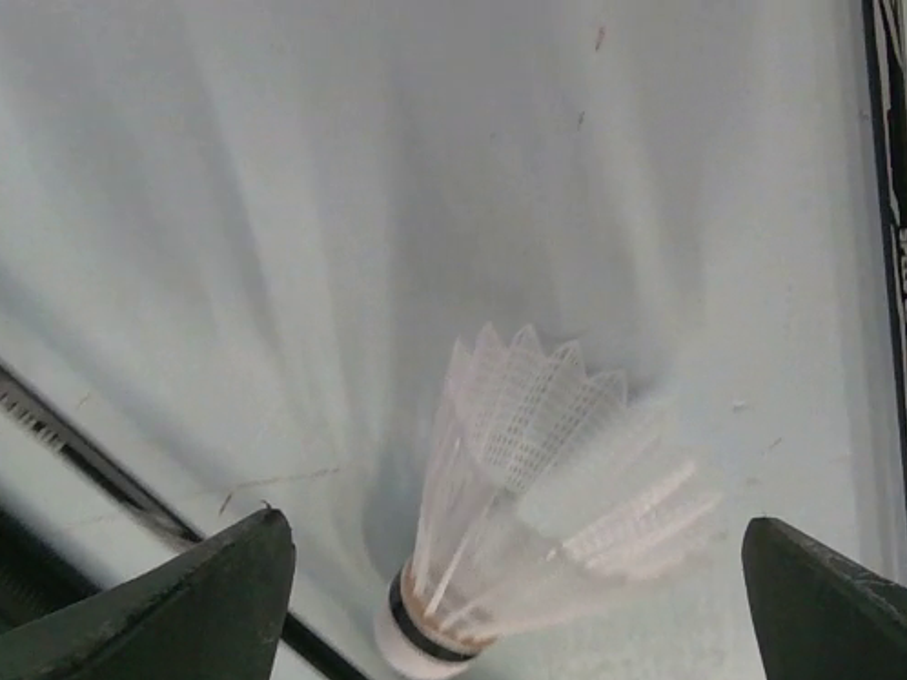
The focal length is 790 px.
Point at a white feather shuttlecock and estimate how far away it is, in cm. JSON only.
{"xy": [512, 511], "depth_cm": 18.4}
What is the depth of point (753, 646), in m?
0.20
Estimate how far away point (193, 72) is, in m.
0.15
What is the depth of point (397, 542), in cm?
18.7
